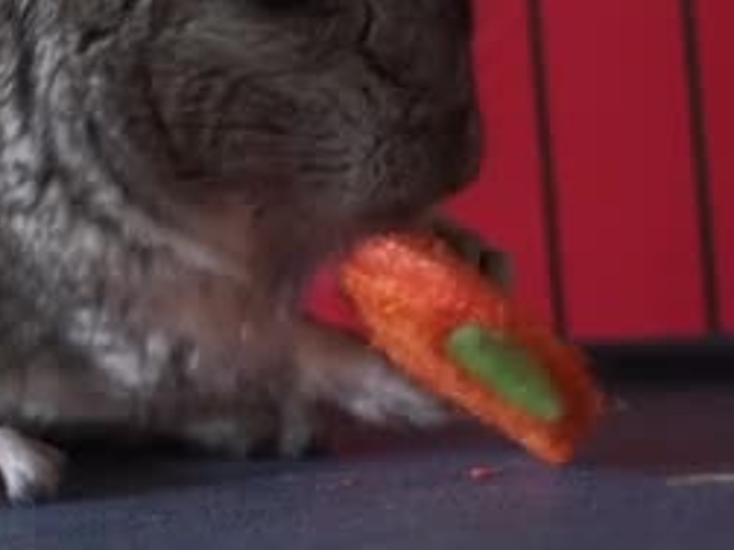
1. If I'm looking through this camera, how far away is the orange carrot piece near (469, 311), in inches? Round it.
Depth: 19 inches.
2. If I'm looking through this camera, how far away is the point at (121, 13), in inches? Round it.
Depth: 19 inches.
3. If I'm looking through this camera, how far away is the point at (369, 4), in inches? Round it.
Depth: 18 inches.
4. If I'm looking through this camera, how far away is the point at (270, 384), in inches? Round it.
Depth: 20 inches.
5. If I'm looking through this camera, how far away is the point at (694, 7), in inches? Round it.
Depth: 25 inches.
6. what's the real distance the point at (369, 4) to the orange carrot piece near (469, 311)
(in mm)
Roughly 45 millimeters in a straight line.
